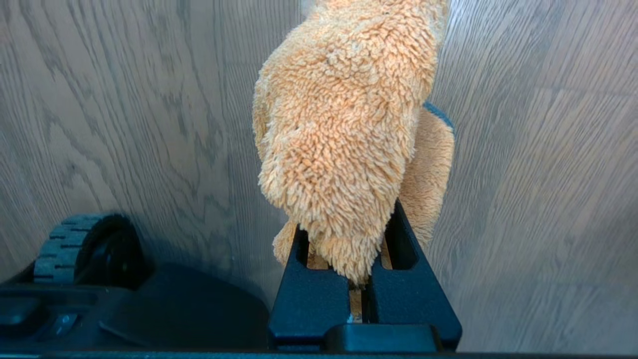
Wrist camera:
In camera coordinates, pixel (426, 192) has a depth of 12.1 cm.
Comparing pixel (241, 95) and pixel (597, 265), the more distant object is pixel (597, 265).
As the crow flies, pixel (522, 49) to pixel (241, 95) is 34.3 cm.
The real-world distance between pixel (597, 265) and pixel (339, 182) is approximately 63.4 cm.
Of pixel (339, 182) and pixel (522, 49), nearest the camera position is pixel (339, 182).
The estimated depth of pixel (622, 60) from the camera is 37.5 cm.
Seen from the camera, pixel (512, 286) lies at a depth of 54.6 cm.
